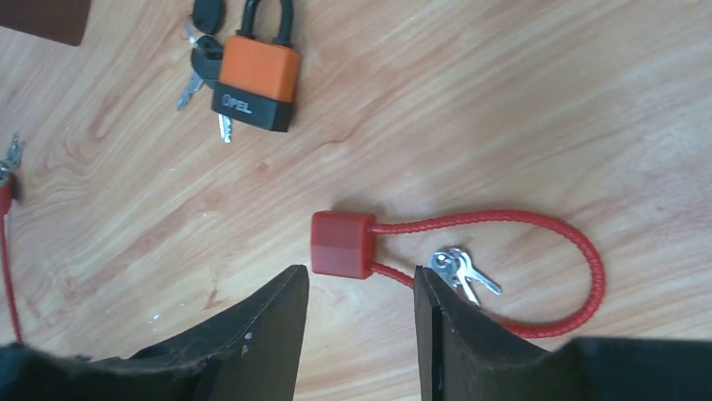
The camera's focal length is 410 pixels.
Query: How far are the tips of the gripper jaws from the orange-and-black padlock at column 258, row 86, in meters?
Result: 0.119
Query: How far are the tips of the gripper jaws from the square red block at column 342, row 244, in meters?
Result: 0.061
